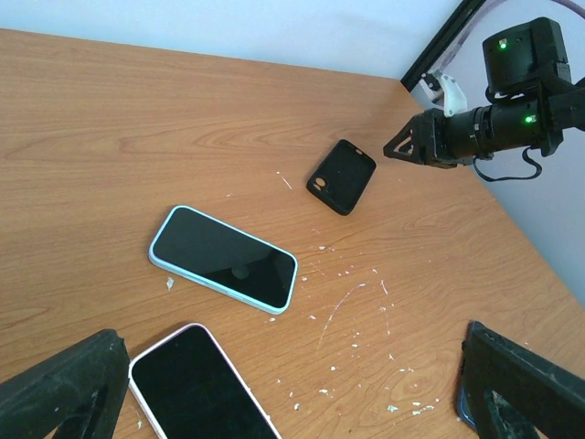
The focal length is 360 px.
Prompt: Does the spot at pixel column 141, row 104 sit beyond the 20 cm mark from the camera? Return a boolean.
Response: True

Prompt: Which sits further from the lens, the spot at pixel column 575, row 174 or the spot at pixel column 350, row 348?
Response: The spot at pixel column 575, row 174

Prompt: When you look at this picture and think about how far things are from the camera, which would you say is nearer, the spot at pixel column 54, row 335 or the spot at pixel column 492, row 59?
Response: The spot at pixel column 54, row 335

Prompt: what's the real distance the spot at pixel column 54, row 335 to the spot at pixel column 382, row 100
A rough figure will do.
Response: About 72 cm

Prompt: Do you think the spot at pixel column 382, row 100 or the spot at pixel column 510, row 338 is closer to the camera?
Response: The spot at pixel column 510, row 338

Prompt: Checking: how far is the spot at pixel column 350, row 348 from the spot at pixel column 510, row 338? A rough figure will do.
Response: About 28 cm

